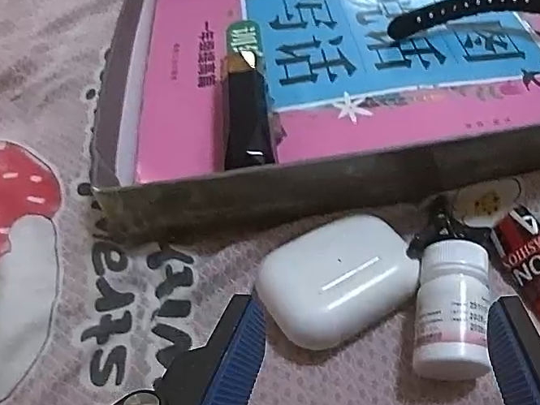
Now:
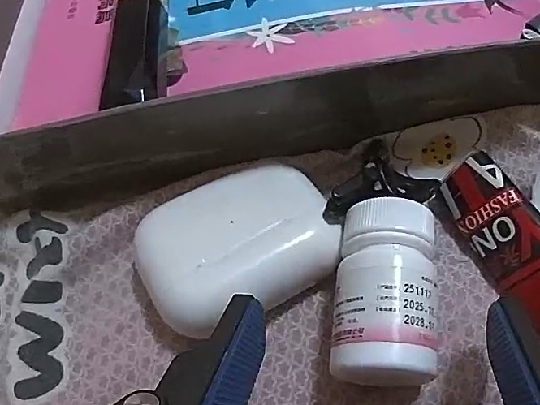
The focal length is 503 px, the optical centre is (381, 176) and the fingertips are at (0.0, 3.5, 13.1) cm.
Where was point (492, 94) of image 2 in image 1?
[529, 159]
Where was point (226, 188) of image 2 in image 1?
[330, 233]
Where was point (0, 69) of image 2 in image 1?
[119, 123]
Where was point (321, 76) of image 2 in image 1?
[399, 150]
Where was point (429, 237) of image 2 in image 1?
[484, 269]
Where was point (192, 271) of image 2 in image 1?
[312, 296]
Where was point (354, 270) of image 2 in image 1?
[432, 292]
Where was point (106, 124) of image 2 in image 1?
[230, 181]
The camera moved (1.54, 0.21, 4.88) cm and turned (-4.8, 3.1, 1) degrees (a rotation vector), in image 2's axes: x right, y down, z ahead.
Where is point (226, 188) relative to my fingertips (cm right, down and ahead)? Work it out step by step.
In image 1: (330, 233)
Lens distortion: too large to triangulate
Depth by eye ≈ 14.0 cm
Right of the camera = (x − centre x) × depth / focal length = (226 − 381) × 14.0 / 503 = -4.3 cm
Down from the camera = (y − centre y) × depth / focal length = (188 − 176) × 14.0 / 503 = 0.3 cm
From the fingertips = (right, down, depth) − fingertips = (-4.3, 0.3, 14.0) − (0.0, 3.5, 13.1) = (-4.3, -3.2, 0.9) cm
Between the fingers? no
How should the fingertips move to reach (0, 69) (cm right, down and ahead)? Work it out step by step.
In image 1: (119, 123)
Lens distortion: too large to triangulate
Depth by eye ≈ 14.9 cm
Right of the camera ≈ -14.6 cm
Down from the camera ≈ -4.1 cm
From the fingertips = (right, down, depth) − fingertips = (-14.6, -4.1, 14.9) − (0.0, 3.5, 13.1) = (-14.6, -7.6, 1.8) cm
Between the fingers? no
